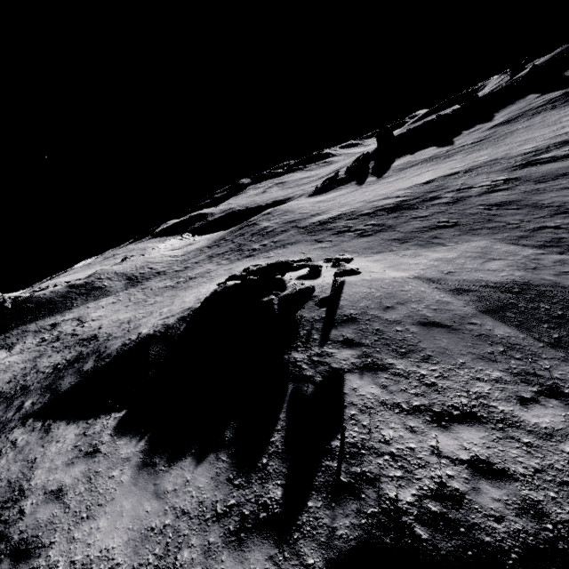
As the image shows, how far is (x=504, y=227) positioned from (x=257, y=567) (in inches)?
550

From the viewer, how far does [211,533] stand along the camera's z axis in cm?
488

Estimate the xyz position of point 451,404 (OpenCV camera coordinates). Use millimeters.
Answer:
(3490, 2504, 5957)

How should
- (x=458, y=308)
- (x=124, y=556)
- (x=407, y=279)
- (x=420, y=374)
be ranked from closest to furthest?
1. (x=124, y=556)
2. (x=420, y=374)
3. (x=458, y=308)
4. (x=407, y=279)

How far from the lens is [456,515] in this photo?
4.18 m

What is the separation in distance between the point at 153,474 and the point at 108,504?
3.21 feet

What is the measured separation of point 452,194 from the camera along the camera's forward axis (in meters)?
17.3

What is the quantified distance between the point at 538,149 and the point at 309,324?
69.6ft

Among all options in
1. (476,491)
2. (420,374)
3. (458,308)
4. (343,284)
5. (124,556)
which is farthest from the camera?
(343,284)

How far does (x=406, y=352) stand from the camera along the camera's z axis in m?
7.63

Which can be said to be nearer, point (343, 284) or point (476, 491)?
point (476, 491)

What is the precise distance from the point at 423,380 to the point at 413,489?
2618 millimetres

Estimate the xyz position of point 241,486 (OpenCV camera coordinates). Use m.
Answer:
(-0.82, 3.85, 5.42)

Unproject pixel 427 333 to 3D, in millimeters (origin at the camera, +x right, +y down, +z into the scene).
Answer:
(4028, 1393, 8031)

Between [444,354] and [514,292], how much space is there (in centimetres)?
330

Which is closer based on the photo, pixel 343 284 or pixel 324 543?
pixel 324 543

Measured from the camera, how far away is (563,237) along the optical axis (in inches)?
393

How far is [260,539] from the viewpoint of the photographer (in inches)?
179

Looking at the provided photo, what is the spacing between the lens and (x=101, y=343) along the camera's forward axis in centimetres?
1570

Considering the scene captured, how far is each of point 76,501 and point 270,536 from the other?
16.4 feet

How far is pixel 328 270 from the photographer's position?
1297cm

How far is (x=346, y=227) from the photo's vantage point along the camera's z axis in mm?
18953

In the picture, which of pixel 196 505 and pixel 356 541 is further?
pixel 196 505
